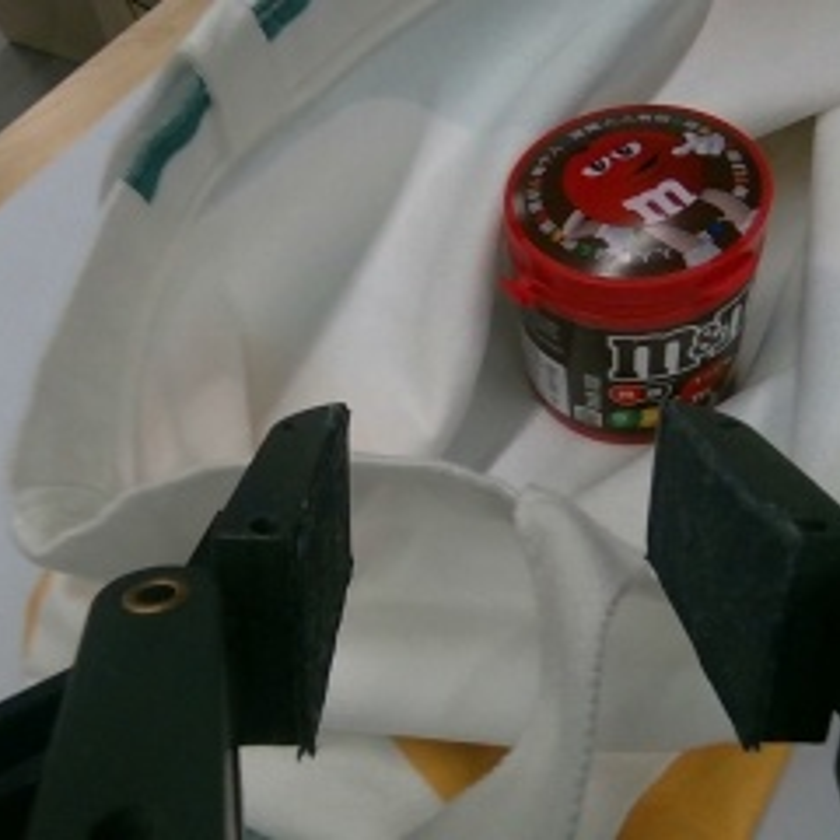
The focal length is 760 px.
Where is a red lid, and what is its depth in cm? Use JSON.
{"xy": [642, 183], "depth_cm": 18.2}
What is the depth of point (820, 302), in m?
0.199
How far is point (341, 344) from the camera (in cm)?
22.6
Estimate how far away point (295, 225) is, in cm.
22.9
